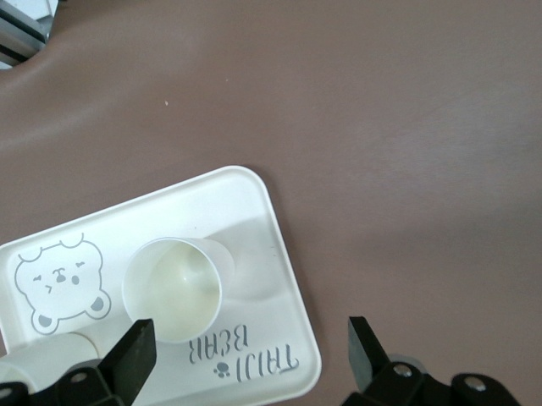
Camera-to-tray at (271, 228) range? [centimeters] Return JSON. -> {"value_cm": 30.8}
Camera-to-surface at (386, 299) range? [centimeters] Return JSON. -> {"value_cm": 29.9}
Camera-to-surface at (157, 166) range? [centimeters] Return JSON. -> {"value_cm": 32.6}
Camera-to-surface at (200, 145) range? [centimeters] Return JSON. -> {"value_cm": 32.0}
